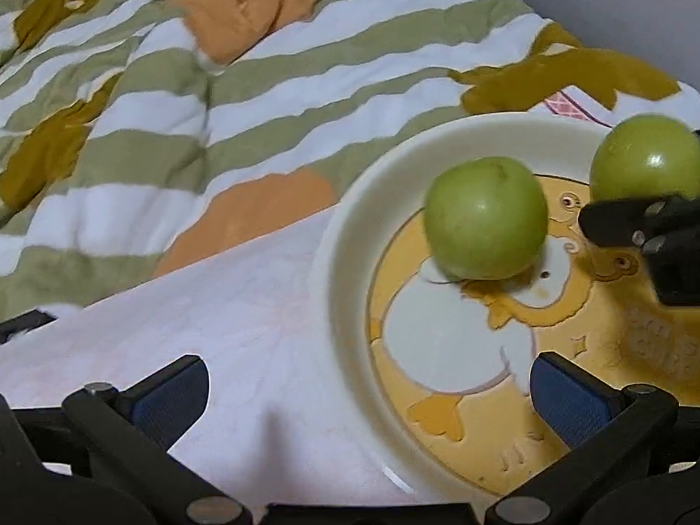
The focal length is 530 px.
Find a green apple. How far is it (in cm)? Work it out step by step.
Position in the image: (485, 219)
Edge pixels: (423, 218), (548, 218)
Apparent size = 548 - 423 = 125 px
True size ≈ 5.1 cm
Depth = focal length * true size / apparent size = 530 * 5.1 / 125 = 21.6 cm
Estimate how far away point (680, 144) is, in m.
0.173
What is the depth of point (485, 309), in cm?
22.0
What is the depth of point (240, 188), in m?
0.484
